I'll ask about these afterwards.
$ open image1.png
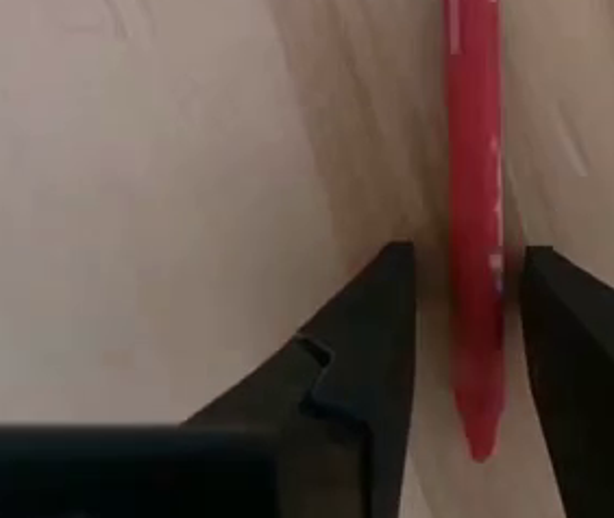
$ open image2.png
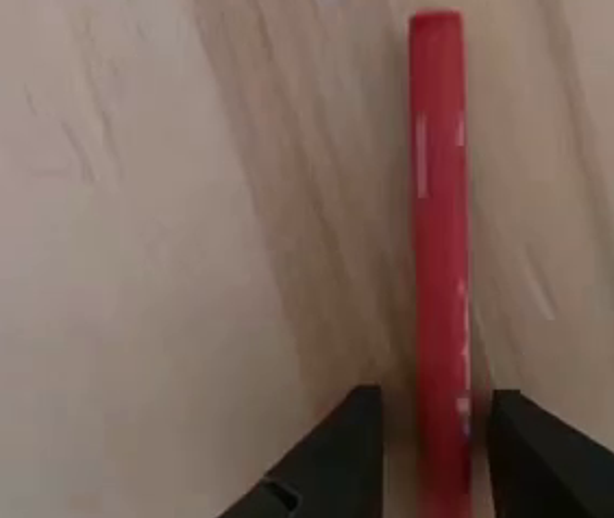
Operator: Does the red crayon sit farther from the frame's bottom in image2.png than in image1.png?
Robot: no
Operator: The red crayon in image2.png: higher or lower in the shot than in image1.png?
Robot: lower
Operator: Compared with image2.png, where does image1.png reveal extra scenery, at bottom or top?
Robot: bottom
